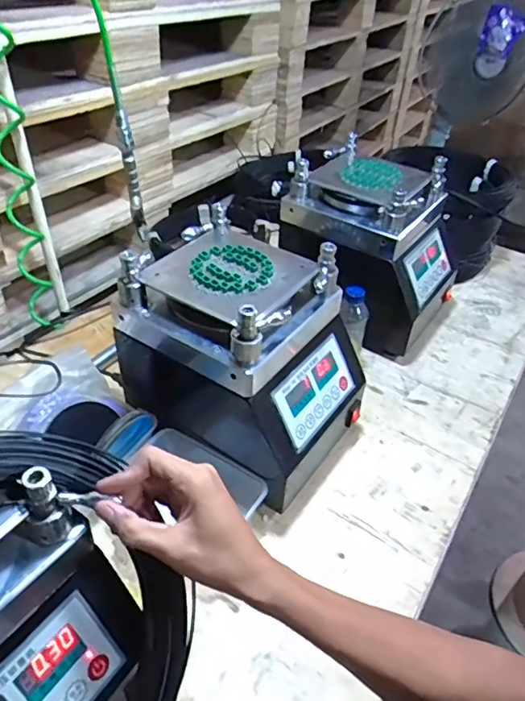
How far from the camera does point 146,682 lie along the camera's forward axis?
0.430 meters

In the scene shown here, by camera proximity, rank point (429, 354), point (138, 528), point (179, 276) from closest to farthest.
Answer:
point (138, 528) < point (179, 276) < point (429, 354)

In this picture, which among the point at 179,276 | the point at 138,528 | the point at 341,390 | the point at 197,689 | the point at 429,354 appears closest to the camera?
the point at 138,528

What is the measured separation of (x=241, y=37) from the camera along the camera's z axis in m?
1.258

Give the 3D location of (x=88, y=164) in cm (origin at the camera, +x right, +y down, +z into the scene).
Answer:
(-34.2, -36.6, 103.9)

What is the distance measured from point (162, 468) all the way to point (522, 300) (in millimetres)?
1016

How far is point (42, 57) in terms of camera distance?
96.8cm

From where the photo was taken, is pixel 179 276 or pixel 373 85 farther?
pixel 373 85

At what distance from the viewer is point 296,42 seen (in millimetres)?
1406

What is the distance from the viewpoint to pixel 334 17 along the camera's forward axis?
162.4 cm

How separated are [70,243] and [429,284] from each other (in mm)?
725

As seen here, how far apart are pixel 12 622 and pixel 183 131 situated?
1084 mm

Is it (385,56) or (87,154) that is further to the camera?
(385,56)

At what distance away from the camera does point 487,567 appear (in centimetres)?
151.7

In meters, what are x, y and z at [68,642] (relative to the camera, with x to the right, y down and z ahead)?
(-0.159, 0.239, 0.432)

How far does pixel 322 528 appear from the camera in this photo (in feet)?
2.315

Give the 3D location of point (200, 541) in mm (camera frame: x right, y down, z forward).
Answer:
(-45, 139, 383)

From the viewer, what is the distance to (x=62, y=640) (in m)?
0.430

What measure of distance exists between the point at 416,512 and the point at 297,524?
0.170 m

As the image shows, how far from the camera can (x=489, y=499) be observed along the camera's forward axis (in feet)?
5.366

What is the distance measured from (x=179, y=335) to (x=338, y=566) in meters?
0.353

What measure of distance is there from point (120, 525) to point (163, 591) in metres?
0.110
